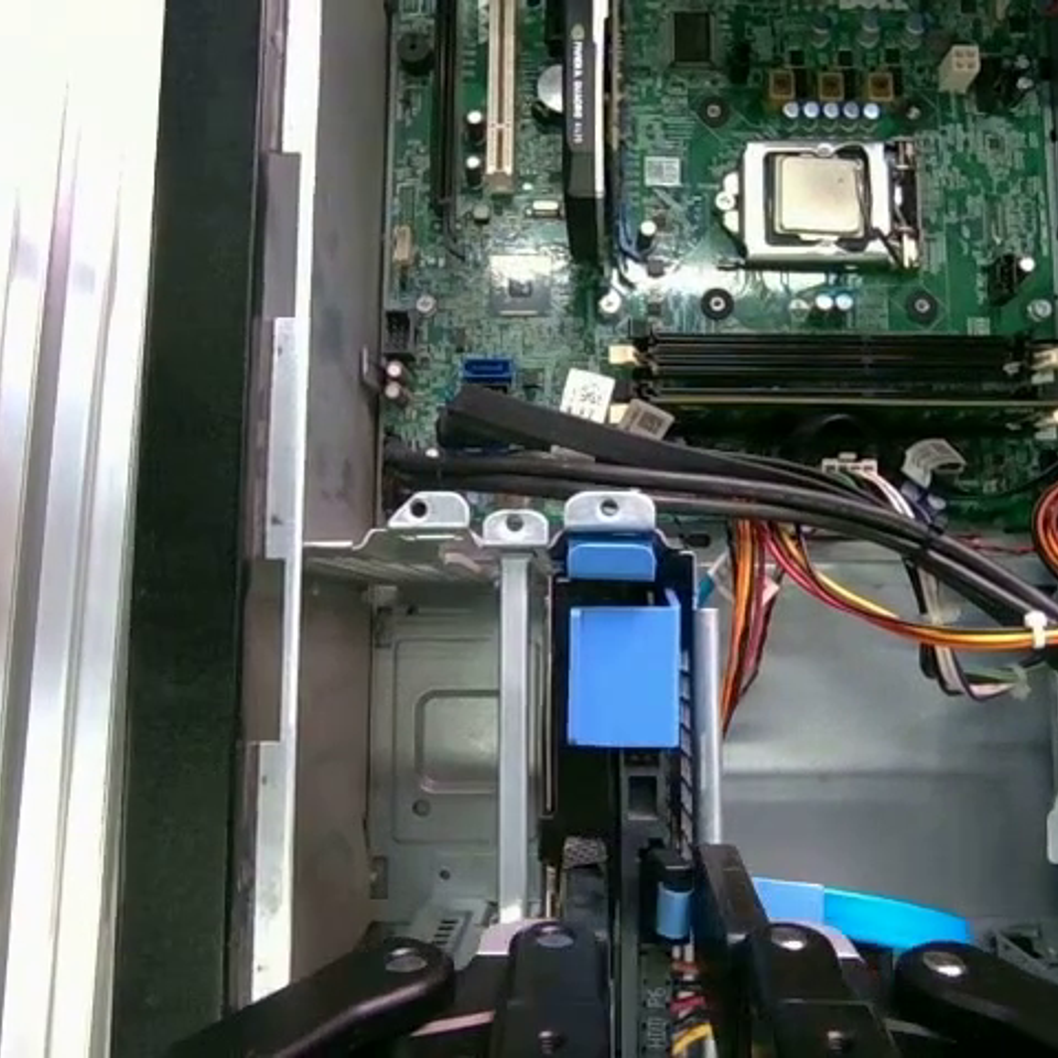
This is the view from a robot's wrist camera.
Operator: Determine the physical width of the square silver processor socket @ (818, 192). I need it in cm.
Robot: 3.3cm.
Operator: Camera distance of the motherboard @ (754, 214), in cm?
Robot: 31.5cm.
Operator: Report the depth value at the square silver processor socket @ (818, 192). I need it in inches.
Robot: 12.4in.
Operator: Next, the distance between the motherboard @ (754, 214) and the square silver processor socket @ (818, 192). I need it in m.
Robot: 0.025m.
